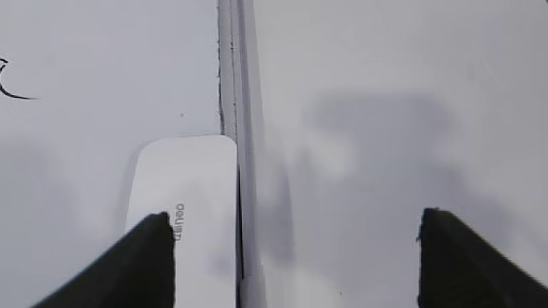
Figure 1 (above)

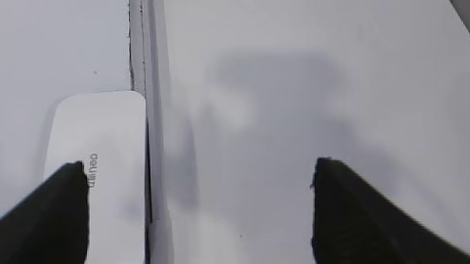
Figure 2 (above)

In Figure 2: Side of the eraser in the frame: left.
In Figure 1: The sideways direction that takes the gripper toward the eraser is left.
